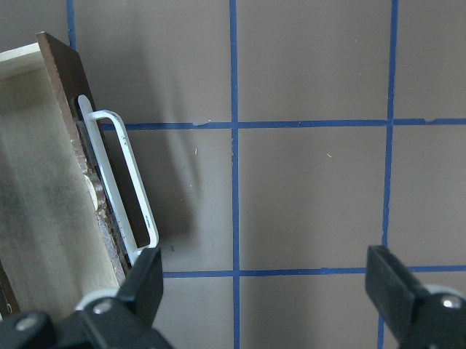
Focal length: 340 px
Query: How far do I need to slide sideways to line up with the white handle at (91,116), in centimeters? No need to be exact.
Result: 17 to the left
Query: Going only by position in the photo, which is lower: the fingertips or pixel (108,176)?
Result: the fingertips
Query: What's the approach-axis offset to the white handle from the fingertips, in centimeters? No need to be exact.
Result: 21
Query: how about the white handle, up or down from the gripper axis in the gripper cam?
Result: up
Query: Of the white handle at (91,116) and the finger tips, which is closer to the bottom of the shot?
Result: the finger tips
